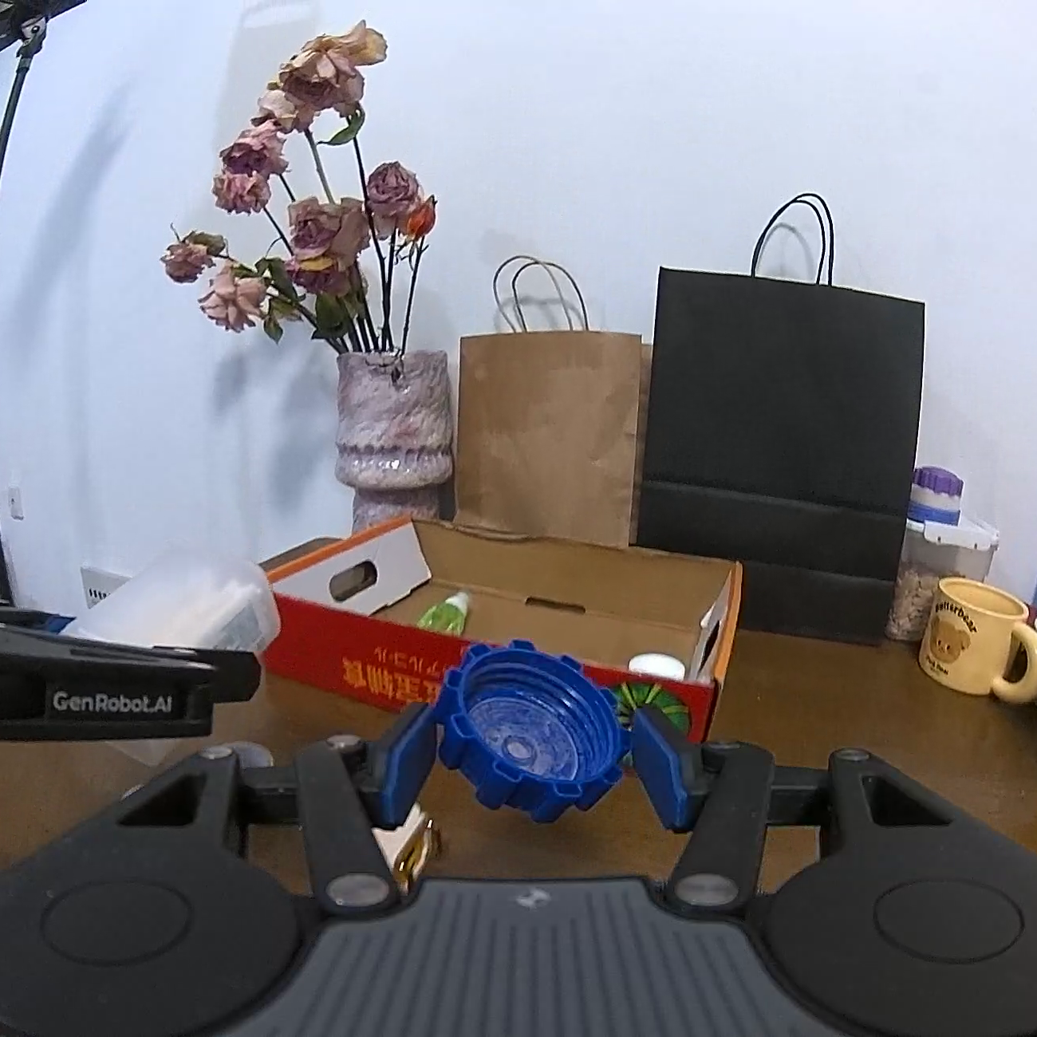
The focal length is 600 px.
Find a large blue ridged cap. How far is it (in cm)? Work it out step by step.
Pixel: (540, 743)
Endpoints: (462, 661), (596, 802)
Size in pixels = √((596 − 462)² + (802 − 661)²) = 195 px
Real size ≈ 4.8 cm
Depth = focal length × real size / size in pixels = 600 × 4.8 / 195 = 14.8 cm
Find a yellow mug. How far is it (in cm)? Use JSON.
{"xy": [974, 635], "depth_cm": 40.2}
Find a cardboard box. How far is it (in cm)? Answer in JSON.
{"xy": [535, 592], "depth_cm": 58.2}
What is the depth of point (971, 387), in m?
0.51
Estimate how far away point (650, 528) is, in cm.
55.5
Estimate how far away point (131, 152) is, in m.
0.71
